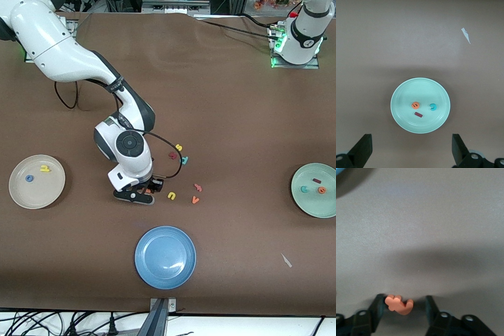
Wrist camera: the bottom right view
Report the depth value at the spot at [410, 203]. 148 mm or so.
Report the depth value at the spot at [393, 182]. 147 mm or so.
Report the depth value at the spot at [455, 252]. 150 mm or so.
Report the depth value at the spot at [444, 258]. 150 mm or so.
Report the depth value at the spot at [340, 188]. 147 mm or so.
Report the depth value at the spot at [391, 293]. 152 mm or so.
